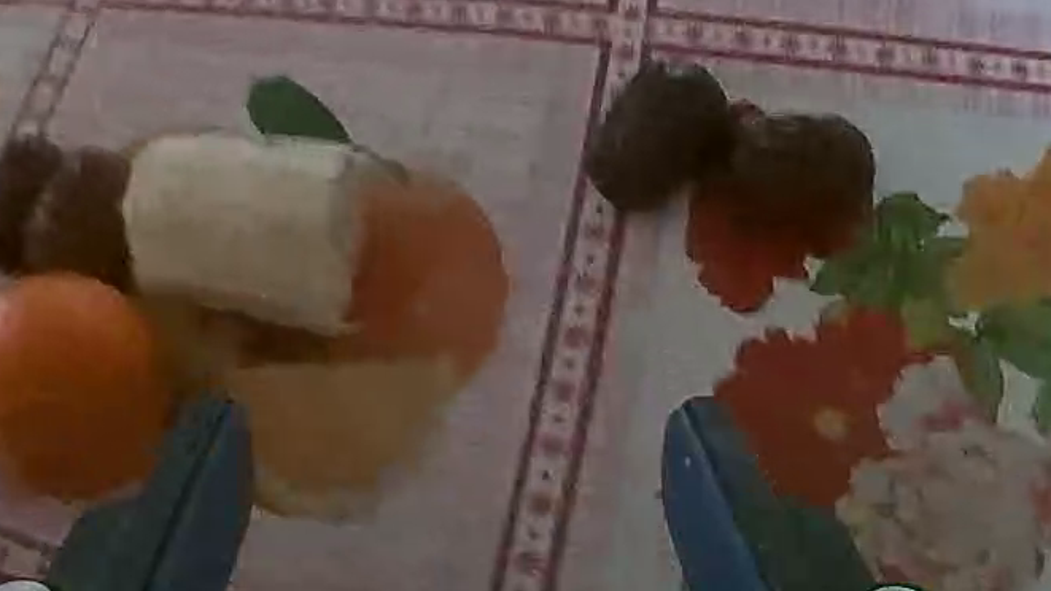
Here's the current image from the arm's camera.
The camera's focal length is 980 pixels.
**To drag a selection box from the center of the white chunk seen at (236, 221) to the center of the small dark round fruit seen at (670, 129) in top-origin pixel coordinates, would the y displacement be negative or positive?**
negative

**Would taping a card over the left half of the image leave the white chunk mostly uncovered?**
no

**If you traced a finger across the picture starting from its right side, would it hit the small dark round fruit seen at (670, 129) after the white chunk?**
no

